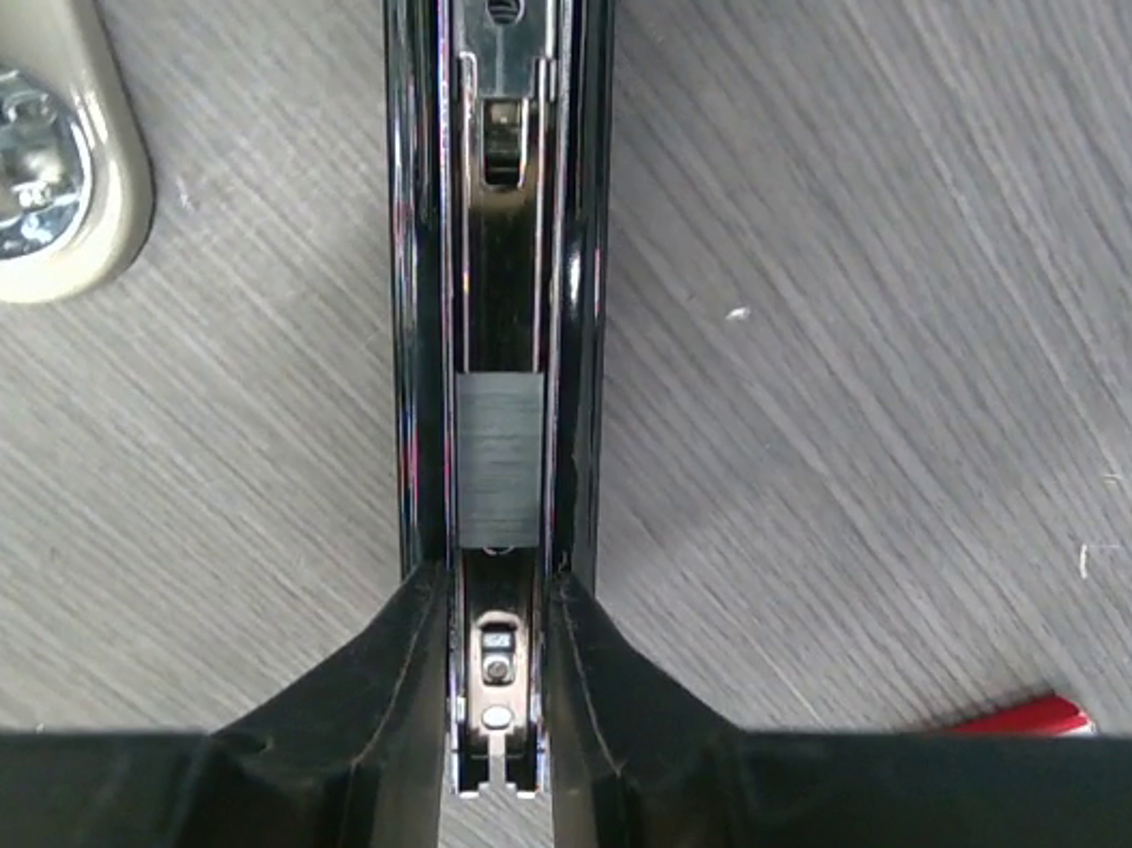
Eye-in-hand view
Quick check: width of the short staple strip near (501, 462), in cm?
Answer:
About 1.2 cm across.
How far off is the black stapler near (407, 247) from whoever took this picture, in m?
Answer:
It's about 0.118 m away.
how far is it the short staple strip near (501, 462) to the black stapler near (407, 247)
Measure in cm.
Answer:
Approximately 3.4 cm.
